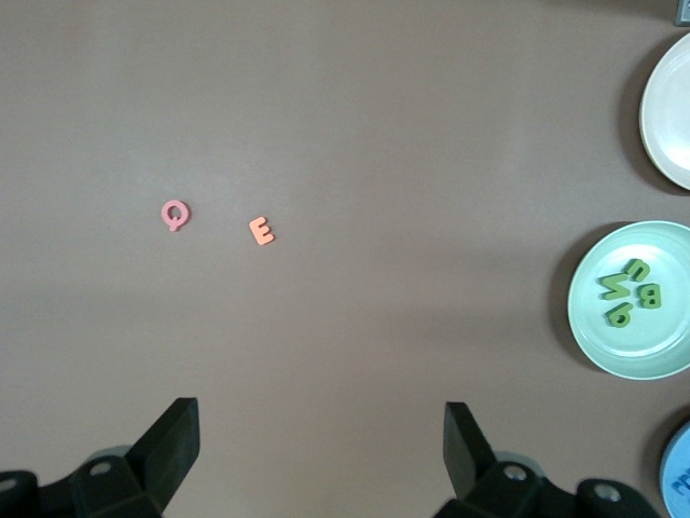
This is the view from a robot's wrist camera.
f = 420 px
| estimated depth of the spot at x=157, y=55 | 51 cm |
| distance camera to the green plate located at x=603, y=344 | 53 cm |
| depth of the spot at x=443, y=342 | 54 cm |
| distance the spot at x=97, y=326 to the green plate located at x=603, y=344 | 65 cm |
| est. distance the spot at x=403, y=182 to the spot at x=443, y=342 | 21 cm |
